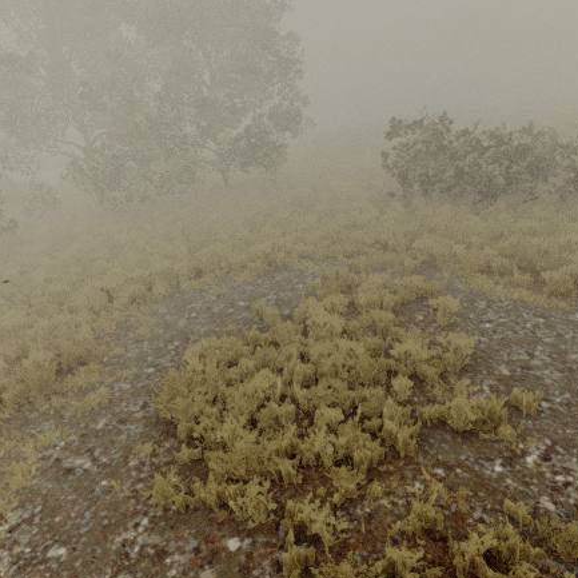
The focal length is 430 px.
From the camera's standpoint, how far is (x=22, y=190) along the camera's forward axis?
108 feet

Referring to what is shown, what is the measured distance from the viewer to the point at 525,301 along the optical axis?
9.82 meters

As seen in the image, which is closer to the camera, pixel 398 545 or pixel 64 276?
pixel 398 545

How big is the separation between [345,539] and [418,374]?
346cm

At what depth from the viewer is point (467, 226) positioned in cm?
1375

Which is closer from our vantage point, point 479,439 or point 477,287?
point 479,439

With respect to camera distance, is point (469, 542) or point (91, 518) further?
point (91, 518)

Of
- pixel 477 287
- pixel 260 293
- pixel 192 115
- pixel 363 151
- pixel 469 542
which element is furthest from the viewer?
pixel 363 151

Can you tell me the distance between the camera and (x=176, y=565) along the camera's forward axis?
464 cm

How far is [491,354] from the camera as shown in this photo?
7.98m

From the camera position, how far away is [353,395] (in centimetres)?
687

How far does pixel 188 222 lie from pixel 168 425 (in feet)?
45.9

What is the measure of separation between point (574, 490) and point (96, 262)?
49.1 feet

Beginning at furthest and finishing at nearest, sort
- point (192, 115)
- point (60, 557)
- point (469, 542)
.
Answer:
point (192, 115)
point (60, 557)
point (469, 542)

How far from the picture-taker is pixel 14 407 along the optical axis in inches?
310

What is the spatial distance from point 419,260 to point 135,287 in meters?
8.03

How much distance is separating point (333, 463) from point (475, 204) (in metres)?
13.6

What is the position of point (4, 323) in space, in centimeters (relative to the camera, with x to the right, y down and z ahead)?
(-709, 89, 1038)

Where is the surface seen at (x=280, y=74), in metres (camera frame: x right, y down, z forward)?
(-0.46, -10.91, 22.67)

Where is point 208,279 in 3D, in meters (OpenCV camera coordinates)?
(-2.46, -0.25, 12.96)

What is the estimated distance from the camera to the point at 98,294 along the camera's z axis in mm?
12008

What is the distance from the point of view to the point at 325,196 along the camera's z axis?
21.5m

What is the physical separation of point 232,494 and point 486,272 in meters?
9.12
